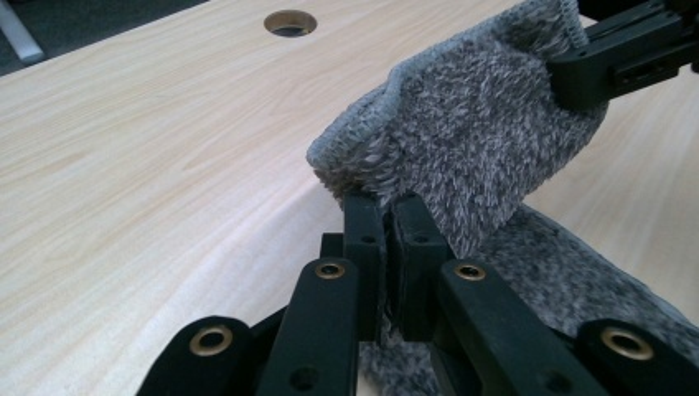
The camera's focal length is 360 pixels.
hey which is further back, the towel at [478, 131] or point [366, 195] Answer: towel at [478, 131]
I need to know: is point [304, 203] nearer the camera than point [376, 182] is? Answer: No
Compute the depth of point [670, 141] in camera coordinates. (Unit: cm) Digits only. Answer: 27.7
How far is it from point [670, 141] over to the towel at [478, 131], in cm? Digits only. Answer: 25.0
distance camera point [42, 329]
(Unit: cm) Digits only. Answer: 16.7
